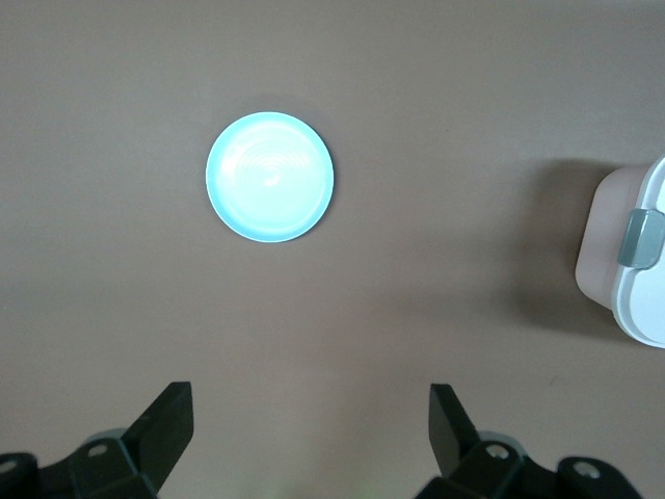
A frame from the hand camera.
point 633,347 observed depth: 62 centimeters
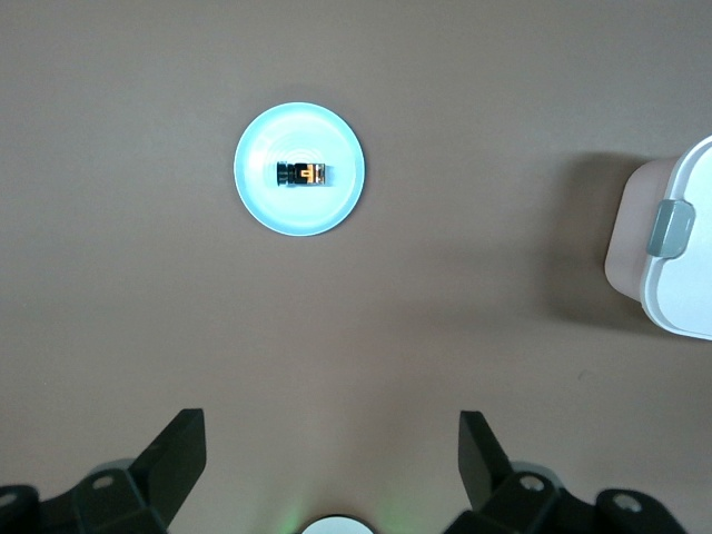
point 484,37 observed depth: 59 centimeters
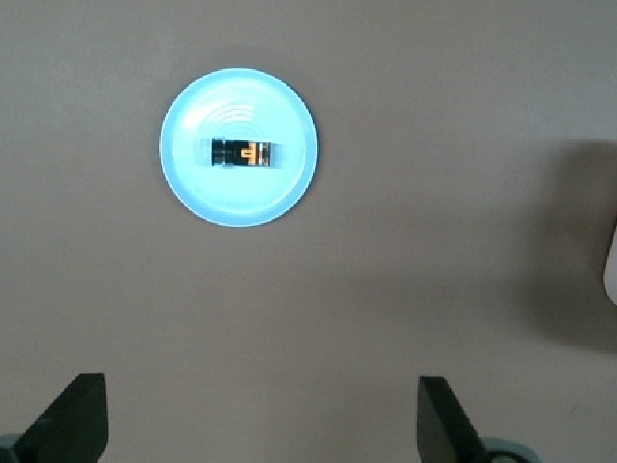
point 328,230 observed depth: 65 centimeters
